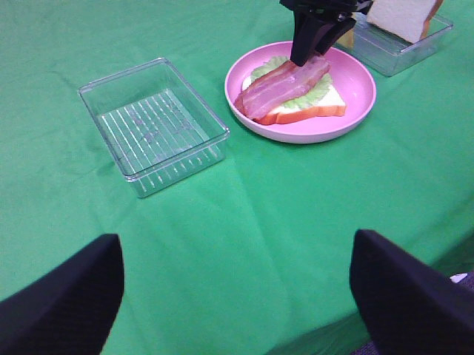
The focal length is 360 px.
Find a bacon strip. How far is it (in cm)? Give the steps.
Position in the image: (286, 83)
Endpoints: (240, 111), (325, 59)
Apparent span = sqrt((325 - 240)^2 + (111 - 59)^2) = 100 px
Actual span ≈ 14.1 cm
Depth = focal length * actual span / apparent span = 360 * 14.1 / 100 = 50.8 cm
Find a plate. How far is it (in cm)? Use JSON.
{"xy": [352, 79], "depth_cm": 54.6}
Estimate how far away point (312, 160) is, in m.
0.467
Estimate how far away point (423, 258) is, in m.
0.383
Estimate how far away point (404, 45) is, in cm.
62.1
